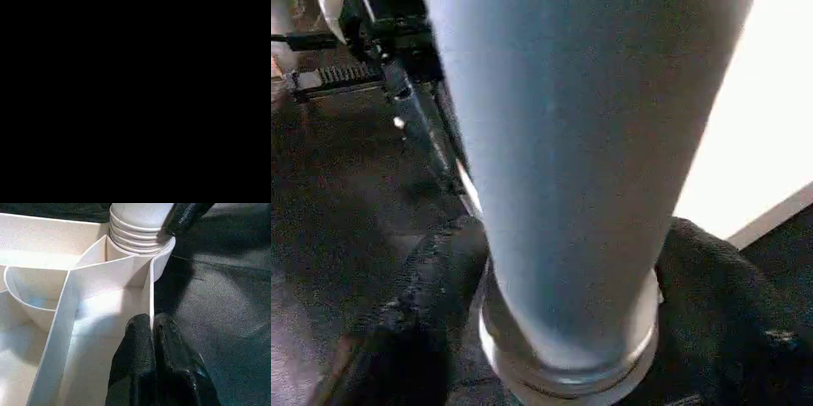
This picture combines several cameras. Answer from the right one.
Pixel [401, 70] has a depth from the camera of 0.154 metres.
